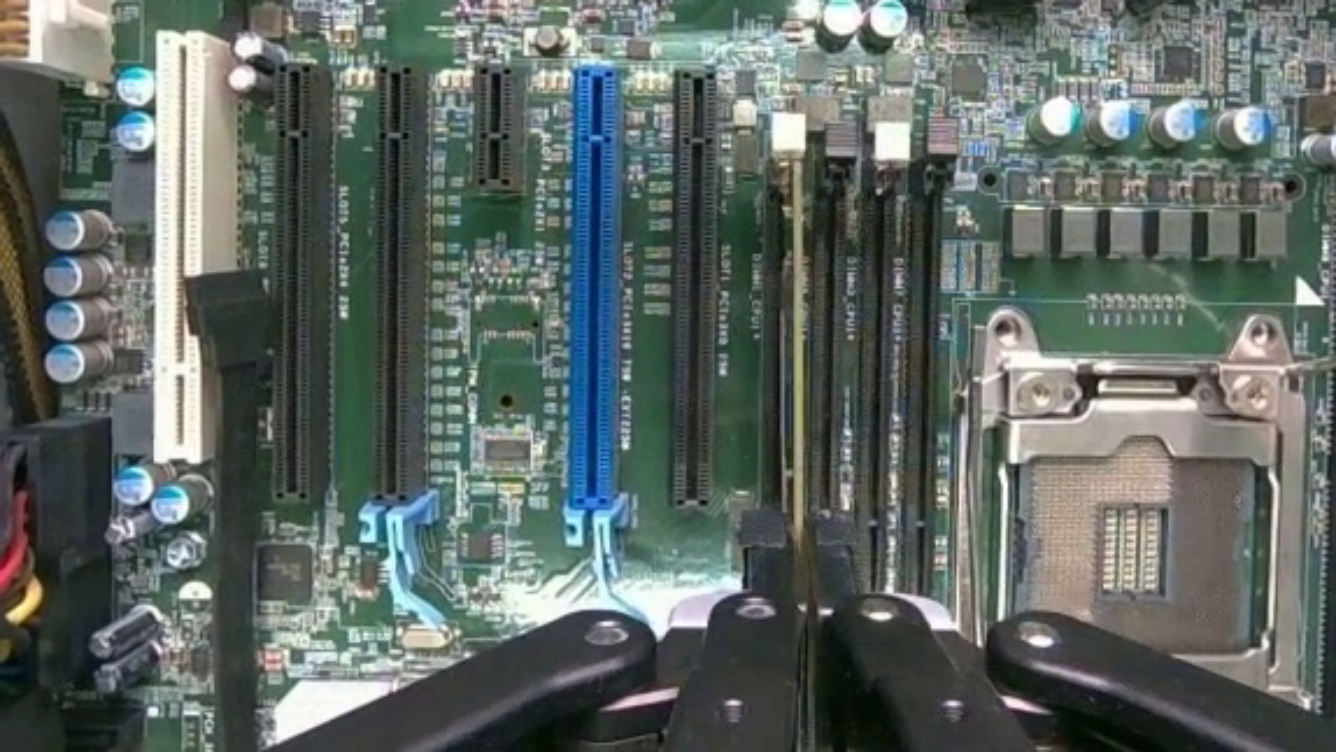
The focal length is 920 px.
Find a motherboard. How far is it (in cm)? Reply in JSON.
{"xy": [664, 215], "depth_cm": 19.7}
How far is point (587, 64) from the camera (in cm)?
18.7
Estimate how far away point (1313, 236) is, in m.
0.20
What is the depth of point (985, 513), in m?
0.20
